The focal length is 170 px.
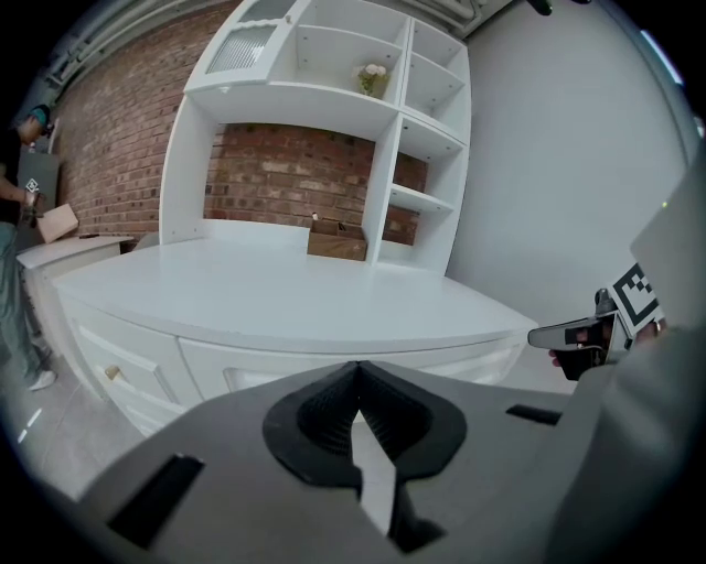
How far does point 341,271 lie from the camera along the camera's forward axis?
389mm

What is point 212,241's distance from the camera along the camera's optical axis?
0.491 m

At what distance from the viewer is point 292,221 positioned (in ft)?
2.285

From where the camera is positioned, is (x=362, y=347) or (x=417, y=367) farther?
(x=417, y=367)

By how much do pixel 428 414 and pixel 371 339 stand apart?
0.105 meters

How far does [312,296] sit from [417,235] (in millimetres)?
653

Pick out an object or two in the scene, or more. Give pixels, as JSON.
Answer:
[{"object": "small knob", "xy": [111, 373]}]

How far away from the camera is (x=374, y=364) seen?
10.1 centimetres

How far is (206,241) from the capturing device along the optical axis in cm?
47.7

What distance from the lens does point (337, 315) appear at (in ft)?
0.624

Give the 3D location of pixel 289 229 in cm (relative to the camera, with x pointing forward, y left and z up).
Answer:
(63.3, 26.1, 20.4)

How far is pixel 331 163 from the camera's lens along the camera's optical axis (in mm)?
646

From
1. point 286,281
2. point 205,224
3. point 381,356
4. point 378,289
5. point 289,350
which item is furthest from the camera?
point 205,224

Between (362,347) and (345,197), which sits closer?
(362,347)

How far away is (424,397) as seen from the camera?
6.1 cm

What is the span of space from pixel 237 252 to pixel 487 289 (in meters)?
1.004

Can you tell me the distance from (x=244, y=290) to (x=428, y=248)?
65.7cm

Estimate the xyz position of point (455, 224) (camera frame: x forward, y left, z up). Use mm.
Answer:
(528, -360, 200)
